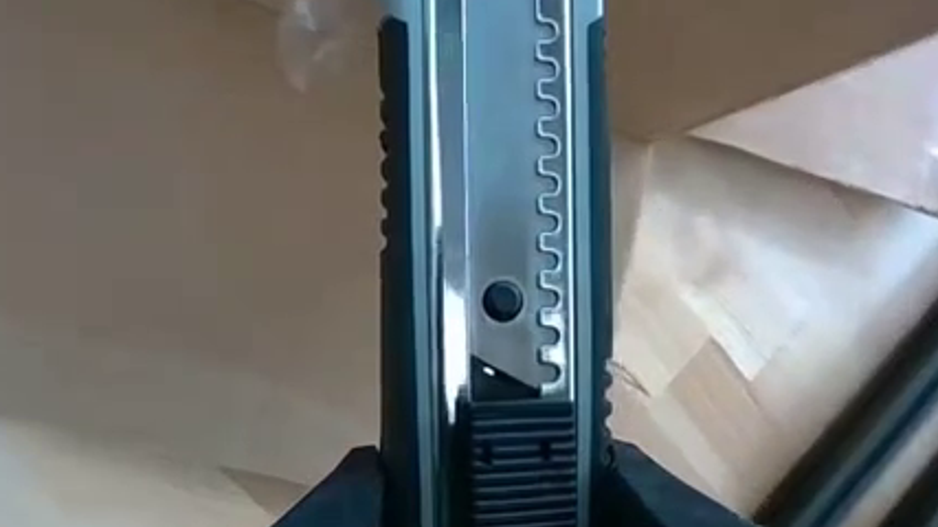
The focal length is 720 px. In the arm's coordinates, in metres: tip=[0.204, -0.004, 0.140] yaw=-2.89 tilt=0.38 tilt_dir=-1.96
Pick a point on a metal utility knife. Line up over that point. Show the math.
Metal utility knife: pixel (495, 334)
Going straight down, the gripper lands at: (499, 480)
Error right in the picture ≈ -0.006 m
Error up in the picture ≈ 0.023 m
Picture right, in the arm's axes = (cos(yaw), sin(yaw)) = (cos(-2.89), sin(-2.89)) = (-0.969, -0.249)
Picture up, in the arm's axes = (-sin(yaw), cos(yaw)) = (0.249, -0.969)
Move = error right × picture right + error up × picture up = -0.006 × (-0.969, -0.249) + 0.023 × (0.249, -0.969) = (0.012, -0.021) m
Goal = tip + move = (0.204, -0.004) + (0.012, -0.021) = (0.216, -0.025) m
Distance to move = √(0.012² + (-0.021)²) = 0.024 m
Lined up to begin with (within 0.02 m)? 0.024 ≥ 0.02, so no
